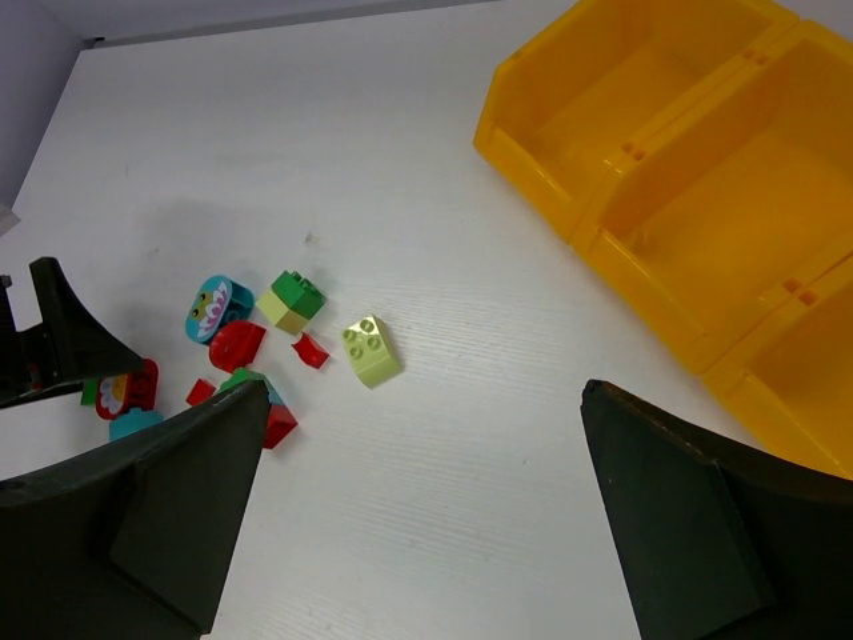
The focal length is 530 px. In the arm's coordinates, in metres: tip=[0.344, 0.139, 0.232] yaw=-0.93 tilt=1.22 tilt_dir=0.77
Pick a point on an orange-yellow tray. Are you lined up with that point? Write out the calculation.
Orange-yellow tray: pixel (527, 160)
Spot straight below the gripper: (544, 456)
Error right in the image: about 0.011 m (as if seen from straight overhead; perspective puts the point's pixel left of the landing spot)
Error up in the image: about 0.201 m
Image right, in the arm's axes = (cos(yaw), sin(yaw)) = (cos(-0.93), sin(-0.93)) = (0.598, -0.802)
Image up, in the arm's axes = (-sin(yaw), cos(yaw)) = (0.802, 0.598)
Move = error right * image right + error up * image up = 0.011 * (0.598, -0.802) + 0.201 * (0.802, 0.598) = (0.168, 0.111) m
Target = tip + move = (0.344, 0.139) + (0.168, 0.111) = (0.512, 0.250) m
Distance to move = sqrt(0.168^2 + 0.111^2) = 0.201 m
Lined up (within 0.02 m)? 0.201 >= 0.02, so no
